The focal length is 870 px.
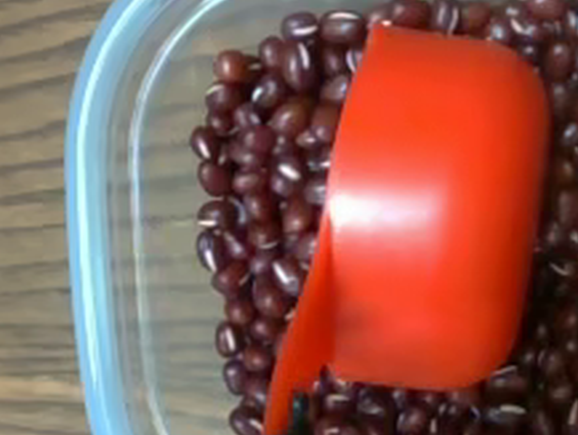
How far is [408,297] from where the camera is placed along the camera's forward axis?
138 millimetres

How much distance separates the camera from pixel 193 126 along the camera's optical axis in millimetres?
163

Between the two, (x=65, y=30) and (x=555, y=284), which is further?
(x=65, y=30)

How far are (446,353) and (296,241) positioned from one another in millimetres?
36

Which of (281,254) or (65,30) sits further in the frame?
(65,30)

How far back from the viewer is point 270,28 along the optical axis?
0.16 meters

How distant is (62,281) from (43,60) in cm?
6.0

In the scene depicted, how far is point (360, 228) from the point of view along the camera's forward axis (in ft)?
0.45

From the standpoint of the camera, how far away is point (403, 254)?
0.447ft

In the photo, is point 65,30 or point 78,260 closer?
point 78,260

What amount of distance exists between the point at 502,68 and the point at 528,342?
5.2 cm

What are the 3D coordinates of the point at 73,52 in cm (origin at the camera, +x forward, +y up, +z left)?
(23.2, 4.3, 5.7)

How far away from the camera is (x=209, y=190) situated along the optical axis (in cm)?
16.6

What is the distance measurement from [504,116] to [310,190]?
37mm

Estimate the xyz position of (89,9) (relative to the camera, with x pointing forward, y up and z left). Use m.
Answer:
(0.229, 0.054, 0.052)

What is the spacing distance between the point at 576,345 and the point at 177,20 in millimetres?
92

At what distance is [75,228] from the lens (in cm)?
14.6

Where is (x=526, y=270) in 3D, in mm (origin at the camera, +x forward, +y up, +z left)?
(147, -9, -40)

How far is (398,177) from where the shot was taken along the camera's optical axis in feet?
0.45

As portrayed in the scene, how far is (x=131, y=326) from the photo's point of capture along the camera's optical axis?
0.15 meters
